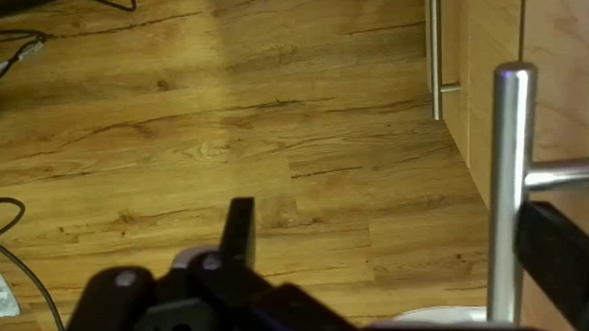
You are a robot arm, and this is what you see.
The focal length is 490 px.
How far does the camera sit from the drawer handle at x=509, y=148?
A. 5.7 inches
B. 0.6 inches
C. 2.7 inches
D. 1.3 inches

A

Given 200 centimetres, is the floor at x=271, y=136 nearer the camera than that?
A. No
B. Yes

B

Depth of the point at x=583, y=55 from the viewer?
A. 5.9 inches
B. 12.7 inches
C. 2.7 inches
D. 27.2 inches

A

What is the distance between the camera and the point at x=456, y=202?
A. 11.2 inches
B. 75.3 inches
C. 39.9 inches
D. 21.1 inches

C

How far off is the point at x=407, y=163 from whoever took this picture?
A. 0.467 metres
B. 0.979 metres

B

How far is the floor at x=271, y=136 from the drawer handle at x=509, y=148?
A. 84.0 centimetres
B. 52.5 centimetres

A

